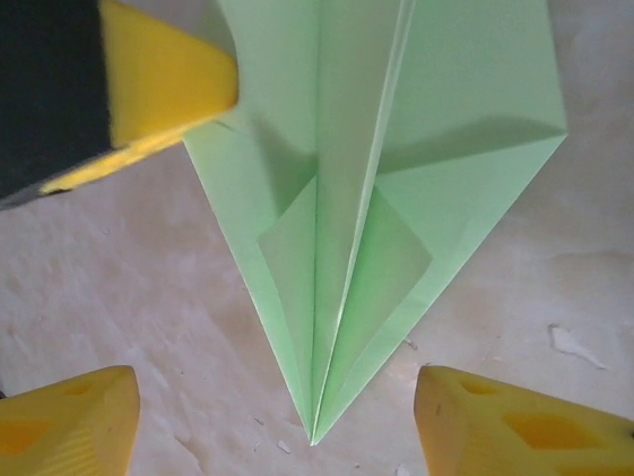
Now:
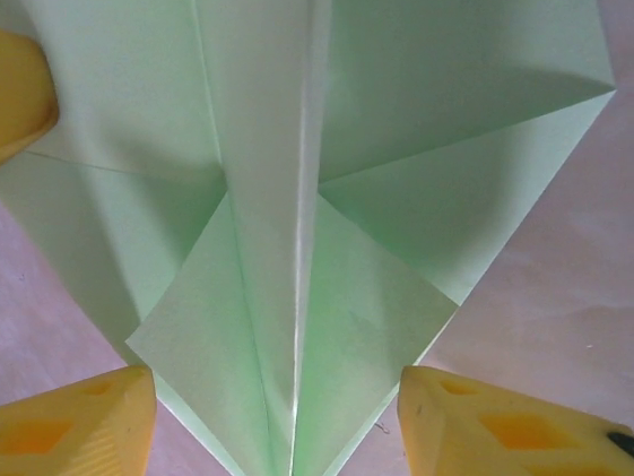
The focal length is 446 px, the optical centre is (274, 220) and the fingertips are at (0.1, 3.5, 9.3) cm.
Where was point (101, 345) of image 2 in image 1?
[177, 289]
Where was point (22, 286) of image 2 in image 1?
[104, 240]
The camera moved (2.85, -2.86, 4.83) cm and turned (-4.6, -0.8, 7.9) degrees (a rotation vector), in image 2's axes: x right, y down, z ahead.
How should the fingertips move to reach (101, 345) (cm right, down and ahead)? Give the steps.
Same point in image 1: (177, 289)
Lens distortion: small
With the camera's turn undone = (177, 289) rotated by (4.6, 0.8, -7.9) degrees = (192, 265)
Parallax in x = 192 - 101 = 91 px
Pixels from centre = 192 - 274 = -82 px
Depth = (focal length * move right - pixels from centre * move ahead) / parallax = (446 * 2.85 - (-82) * 4.83) / 91 = (1271.1 - (-396.06)) / 91 = 1667.16 / 91 = 18.3 cm
Right of the camera = (x - centre x) * depth / focal length = (101 - 274) * 18.3 / 446 = -7.1 cm
Down from the camera = (y - centre y) * depth / focal length = (345 - 220) * 18.3 / 446 = 5.1 cm
Offset = (right, down, depth) - fingertips = (-7.1, 5.1, 18.3) - (0.1, 3.5, 9.3) = (-7.2, 1.6, 9.0) cm
Between the fingers? no
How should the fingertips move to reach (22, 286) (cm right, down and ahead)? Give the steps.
Same point in image 1: (104, 240)
Lens distortion: small
With the camera's turn undone = (104, 240) rotated by (4.6, 0.8, -7.9) degrees = (113, 227)
Parallax in x = 113 - 22 = 91 px
Pixels from centre = 113 - 274 = -161 px
Depth = (focal length * move right - pixels from centre * move ahead) / parallax = (446 * 2.85 - (-161) * 4.83) / 91 = (1271.1 - (-777.63)) / 91 = 2048.73 / 91 = 22.5 cm
Right of the camera ~ -12.9 cm
Down from the camera ~ 3.4 cm
Offset = (right, down, depth) - fingertips = (-12.9, 3.4, 22.5) - (0.1, 3.5, 9.3) = (-13.0, -0.1, 13.2) cm
Between the fingers? no
